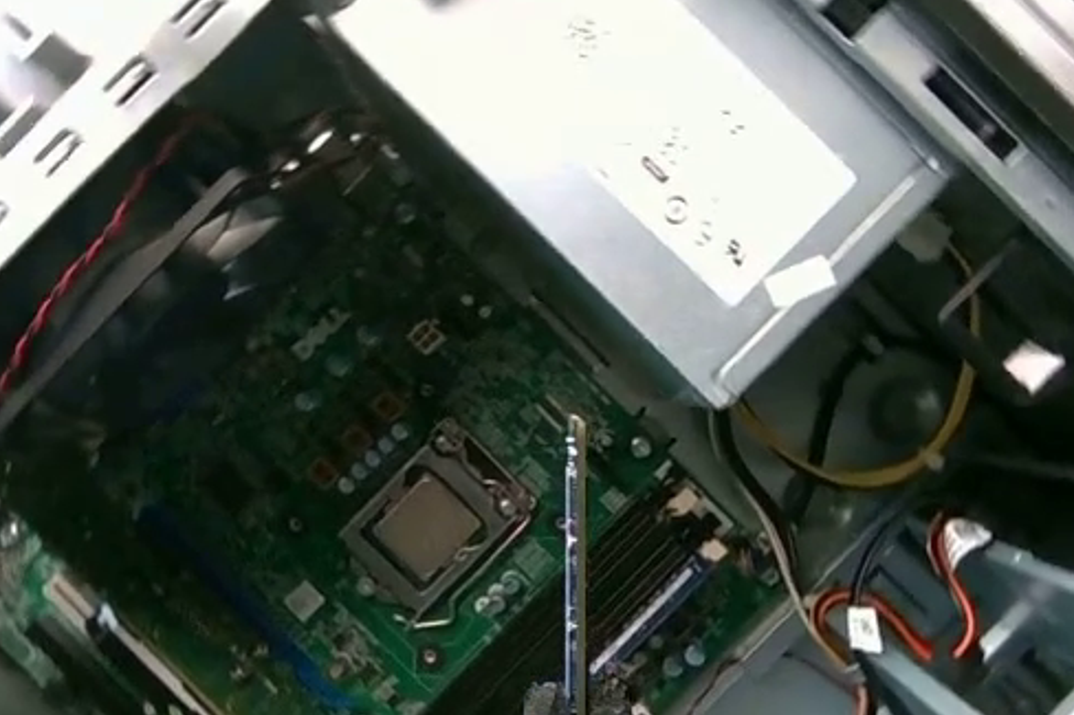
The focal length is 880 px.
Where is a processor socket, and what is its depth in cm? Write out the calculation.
Position in the image: (450, 509)
Edge pixels: (376, 581), (495, 463)
Size in the image = sqrt((495 - 376)^2 + (581 - 463)^2) = 168 px
Physical size: about 6.5 cm
Distance from the camera = focal length * physical size / size in the image = 880 * 6.5 / 168 = 34.0 cm
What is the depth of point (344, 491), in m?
0.34
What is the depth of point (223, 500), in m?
0.35
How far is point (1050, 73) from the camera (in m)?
0.19
